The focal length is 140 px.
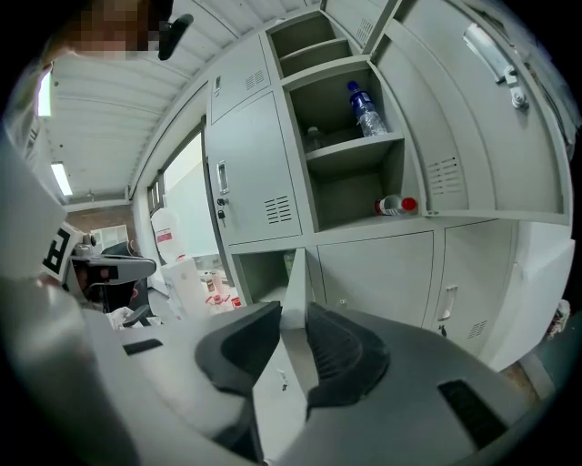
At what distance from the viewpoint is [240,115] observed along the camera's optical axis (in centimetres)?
33.4

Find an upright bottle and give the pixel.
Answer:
(366, 109)

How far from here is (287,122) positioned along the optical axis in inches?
11.34

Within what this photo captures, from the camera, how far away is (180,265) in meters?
1.052

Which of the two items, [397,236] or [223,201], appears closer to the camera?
[397,236]

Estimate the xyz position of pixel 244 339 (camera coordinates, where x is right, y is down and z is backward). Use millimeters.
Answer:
(-28, 61, -65)

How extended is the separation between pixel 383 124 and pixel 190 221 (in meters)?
2.318

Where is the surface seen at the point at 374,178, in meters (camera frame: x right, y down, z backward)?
(0.378, -0.255, -0.557)

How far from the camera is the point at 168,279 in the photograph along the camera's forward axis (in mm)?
995

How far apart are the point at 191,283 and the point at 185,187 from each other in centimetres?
145.1

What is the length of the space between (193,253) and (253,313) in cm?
238.9

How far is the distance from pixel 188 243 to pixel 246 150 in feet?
7.278

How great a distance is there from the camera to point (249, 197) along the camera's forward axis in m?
0.367

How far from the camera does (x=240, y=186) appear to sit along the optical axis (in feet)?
1.222

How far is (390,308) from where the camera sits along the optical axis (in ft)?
0.897

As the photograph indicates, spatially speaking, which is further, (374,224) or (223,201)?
(223,201)

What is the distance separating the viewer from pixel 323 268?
12.67 inches

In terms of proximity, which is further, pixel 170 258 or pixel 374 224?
pixel 170 258
